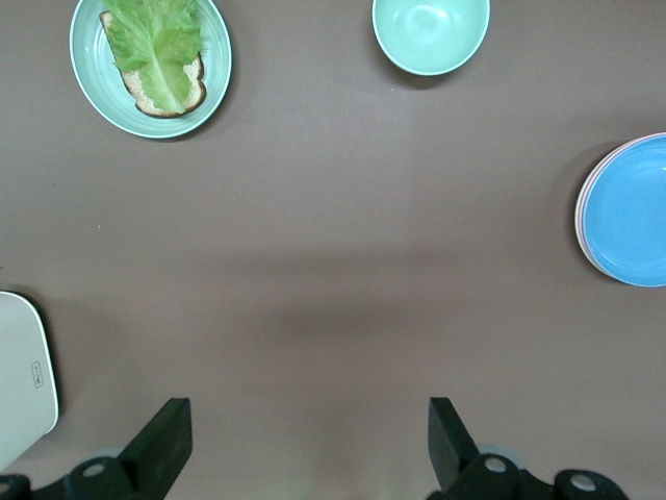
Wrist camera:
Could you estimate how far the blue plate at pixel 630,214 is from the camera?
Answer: About 54.0 centimetres
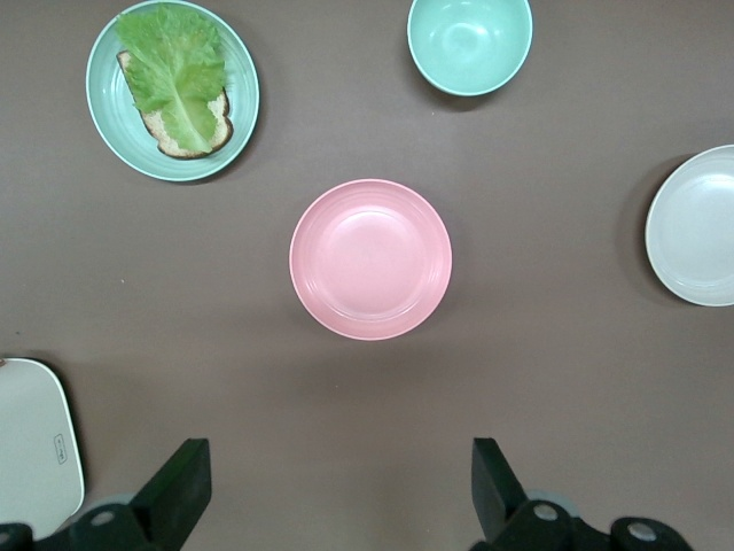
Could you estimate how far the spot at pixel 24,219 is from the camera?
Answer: About 55.5 centimetres
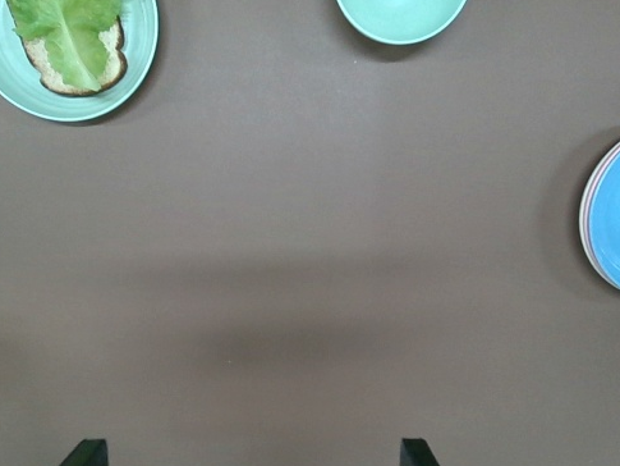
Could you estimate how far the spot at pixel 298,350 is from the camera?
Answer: About 58.0 centimetres
